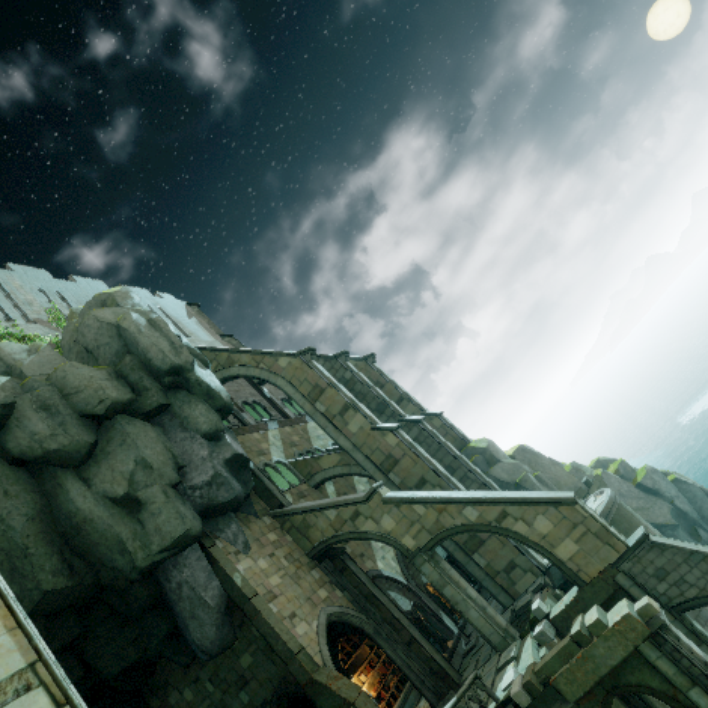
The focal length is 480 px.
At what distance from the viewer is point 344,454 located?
2467 centimetres

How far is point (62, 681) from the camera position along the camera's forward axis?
6993 millimetres

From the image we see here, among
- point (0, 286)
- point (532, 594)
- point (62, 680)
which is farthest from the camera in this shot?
point (0, 286)

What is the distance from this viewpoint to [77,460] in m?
17.6

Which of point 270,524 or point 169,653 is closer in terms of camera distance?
point 169,653

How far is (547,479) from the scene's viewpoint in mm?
27729

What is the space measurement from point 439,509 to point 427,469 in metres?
4.58

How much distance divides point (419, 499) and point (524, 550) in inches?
253

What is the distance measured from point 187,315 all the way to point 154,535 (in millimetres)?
23969

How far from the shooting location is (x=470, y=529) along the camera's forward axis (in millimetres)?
17704

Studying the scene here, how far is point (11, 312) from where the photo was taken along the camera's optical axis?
2504 cm

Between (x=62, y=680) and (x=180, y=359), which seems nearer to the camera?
(x=62, y=680)

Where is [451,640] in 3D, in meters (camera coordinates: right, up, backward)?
(4.52, -13.33, -21.44)

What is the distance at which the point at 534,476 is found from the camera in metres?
27.7

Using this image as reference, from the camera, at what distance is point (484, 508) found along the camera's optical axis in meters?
17.5

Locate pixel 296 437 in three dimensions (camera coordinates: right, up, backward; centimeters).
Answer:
(-342, -516, -2900)

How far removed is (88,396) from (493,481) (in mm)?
21039

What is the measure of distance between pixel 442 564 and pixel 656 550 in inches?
292

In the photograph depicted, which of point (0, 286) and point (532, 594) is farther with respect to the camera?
point (0, 286)

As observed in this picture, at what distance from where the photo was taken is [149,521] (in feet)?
55.9

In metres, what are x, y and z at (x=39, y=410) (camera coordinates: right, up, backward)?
(-11.01, -2.08, -17.45)

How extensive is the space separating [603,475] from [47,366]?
31355mm

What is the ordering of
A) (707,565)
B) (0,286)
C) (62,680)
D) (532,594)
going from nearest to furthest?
(62,680) < (707,565) < (532,594) < (0,286)
